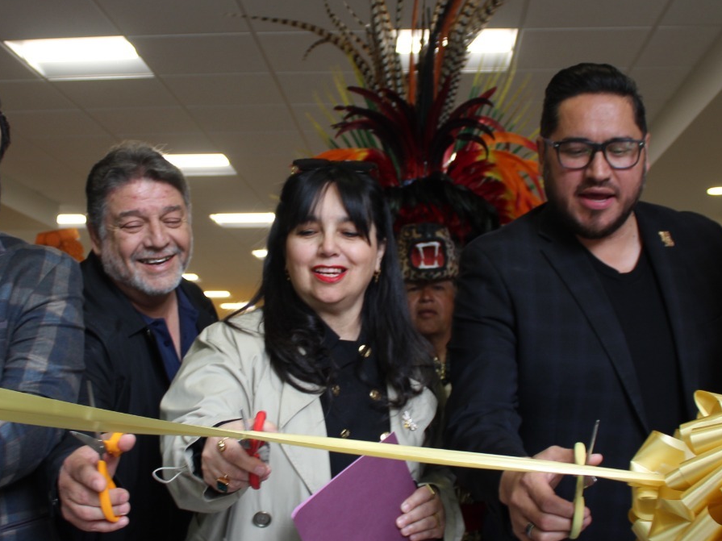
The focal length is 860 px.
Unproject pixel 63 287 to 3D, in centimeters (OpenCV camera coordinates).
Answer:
(-56, 3, 158)

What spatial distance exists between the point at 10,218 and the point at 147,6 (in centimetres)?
520

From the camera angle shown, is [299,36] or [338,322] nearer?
[338,322]

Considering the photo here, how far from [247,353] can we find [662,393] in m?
0.80

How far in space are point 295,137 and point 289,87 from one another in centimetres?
125

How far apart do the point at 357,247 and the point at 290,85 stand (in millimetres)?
4660

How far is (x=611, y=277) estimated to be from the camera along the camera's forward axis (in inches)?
69.1

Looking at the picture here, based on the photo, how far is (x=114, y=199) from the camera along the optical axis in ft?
7.57

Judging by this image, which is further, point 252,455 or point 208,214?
point 208,214

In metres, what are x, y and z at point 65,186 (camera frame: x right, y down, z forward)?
(-3.15, -0.89, 9.01)

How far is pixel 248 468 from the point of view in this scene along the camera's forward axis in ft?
4.20

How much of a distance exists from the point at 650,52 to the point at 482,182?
3.60 m

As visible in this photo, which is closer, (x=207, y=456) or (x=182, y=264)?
(x=207, y=456)

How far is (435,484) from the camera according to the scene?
162 centimetres

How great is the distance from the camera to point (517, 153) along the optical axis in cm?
298

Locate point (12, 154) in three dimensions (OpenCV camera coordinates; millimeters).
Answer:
(-3230, -1075, 7804)

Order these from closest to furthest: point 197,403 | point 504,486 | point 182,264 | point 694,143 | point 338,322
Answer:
point 504,486, point 197,403, point 338,322, point 182,264, point 694,143

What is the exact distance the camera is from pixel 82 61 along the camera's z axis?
5.79 m

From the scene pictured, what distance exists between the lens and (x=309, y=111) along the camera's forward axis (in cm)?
675

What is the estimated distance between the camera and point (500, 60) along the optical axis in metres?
5.68

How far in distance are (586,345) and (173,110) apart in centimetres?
563

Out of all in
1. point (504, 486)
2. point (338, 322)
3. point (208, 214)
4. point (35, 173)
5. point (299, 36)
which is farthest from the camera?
point (208, 214)

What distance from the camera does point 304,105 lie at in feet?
21.8
